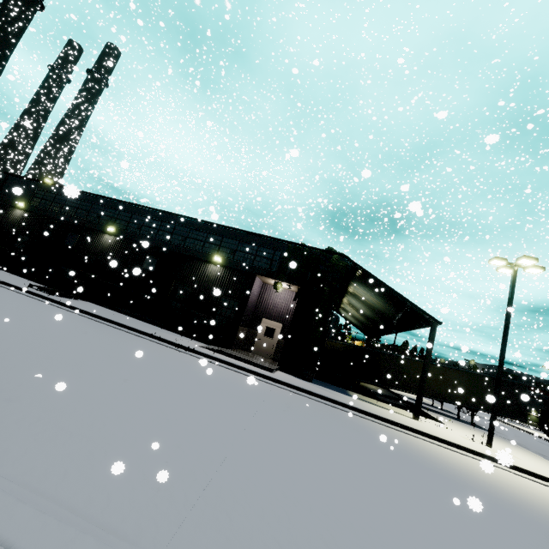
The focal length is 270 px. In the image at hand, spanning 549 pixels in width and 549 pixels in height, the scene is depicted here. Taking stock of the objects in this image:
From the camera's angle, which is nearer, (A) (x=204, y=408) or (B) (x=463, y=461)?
(A) (x=204, y=408)

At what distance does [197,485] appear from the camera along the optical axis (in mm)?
3801

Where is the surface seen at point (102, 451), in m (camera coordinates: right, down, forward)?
(-2.43, 2.50, 3.88)

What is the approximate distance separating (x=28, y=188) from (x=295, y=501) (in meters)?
30.6

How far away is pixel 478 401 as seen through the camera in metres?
21.1

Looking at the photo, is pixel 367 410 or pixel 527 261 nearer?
pixel 367 410

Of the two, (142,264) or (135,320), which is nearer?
(135,320)

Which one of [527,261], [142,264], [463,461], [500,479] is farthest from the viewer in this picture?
[142,264]

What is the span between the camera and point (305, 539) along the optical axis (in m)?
3.47

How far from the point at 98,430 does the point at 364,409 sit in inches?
440

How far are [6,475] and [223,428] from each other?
376 cm

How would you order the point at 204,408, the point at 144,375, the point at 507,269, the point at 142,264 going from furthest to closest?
the point at 142,264
the point at 507,269
the point at 144,375
the point at 204,408

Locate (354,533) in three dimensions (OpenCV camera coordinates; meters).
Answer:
(1.14, 3.68, 3.91)

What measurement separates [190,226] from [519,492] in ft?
67.1

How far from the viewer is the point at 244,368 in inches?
526

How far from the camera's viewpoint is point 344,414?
450 inches

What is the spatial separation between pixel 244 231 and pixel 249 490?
16.0 meters

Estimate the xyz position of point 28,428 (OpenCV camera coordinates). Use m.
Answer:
(-3.43, 2.15, 3.83)

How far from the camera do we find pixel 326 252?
17469 millimetres

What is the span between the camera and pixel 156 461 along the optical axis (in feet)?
13.2

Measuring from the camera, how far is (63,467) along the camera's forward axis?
332 cm

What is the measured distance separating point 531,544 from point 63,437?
8630 millimetres

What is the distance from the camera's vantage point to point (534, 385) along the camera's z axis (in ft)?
207
